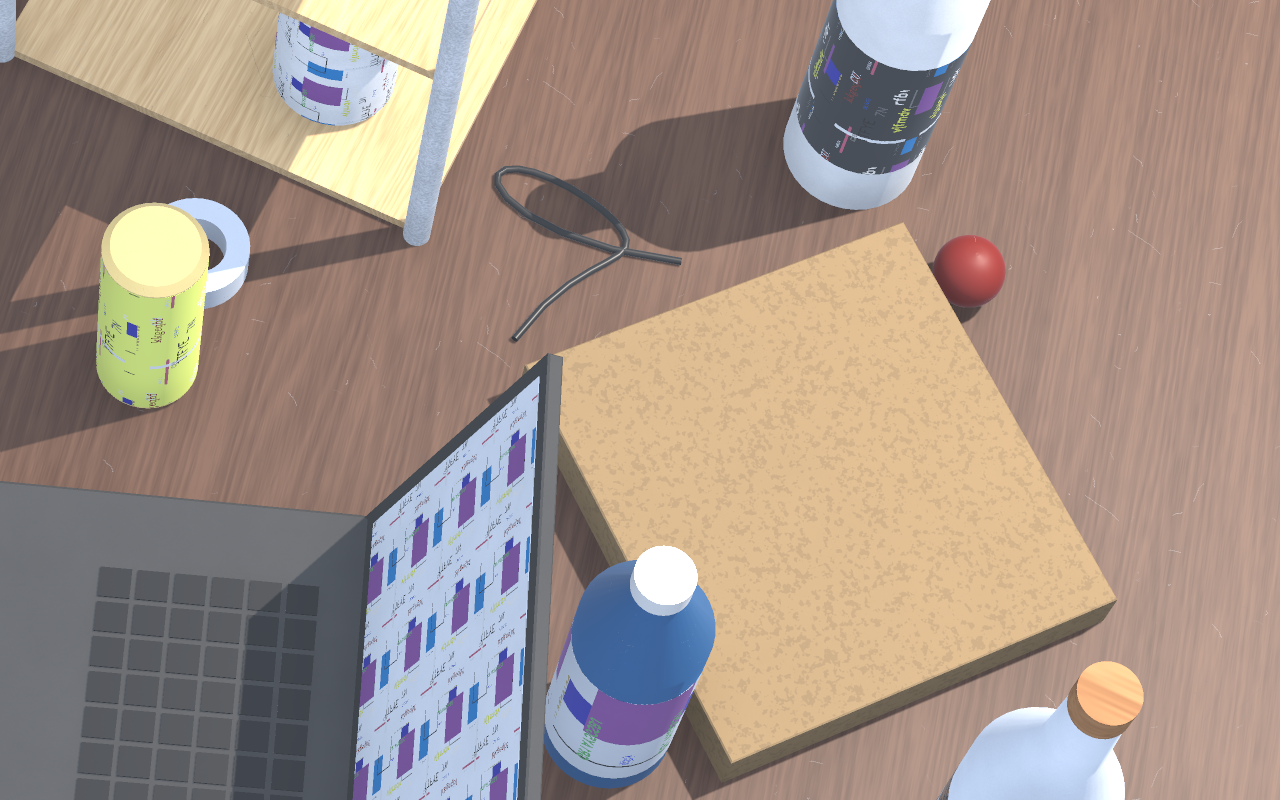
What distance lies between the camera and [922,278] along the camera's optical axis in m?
2.024

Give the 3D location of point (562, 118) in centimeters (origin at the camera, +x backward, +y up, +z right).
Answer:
(-206.9, 15.5, -4.3)

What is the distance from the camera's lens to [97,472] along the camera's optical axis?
193.5cm

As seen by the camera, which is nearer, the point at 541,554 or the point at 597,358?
the point at 541,554

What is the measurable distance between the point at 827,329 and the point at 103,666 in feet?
1.396

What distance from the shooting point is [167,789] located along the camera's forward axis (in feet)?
6.078

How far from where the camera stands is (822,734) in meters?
1.920

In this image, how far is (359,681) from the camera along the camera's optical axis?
1888mm

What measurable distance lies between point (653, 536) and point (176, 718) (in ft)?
0.859

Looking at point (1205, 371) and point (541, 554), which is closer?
point (541, 554)

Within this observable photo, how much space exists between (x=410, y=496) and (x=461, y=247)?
0.194 m

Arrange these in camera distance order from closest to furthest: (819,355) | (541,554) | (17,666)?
1. (541,554)
2. (17,666)
3. (819,355)

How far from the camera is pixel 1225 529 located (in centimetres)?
202.0

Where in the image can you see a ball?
(969, 270)

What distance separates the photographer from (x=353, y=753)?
1872 millimetres

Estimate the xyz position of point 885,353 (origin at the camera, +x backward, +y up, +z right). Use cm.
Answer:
(-200.1, 2.5, 13.1)

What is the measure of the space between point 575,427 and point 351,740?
20.6 cm

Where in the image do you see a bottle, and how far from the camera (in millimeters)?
(628, 669), 1774 millimeters

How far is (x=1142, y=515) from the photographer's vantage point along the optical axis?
2016 millimetres
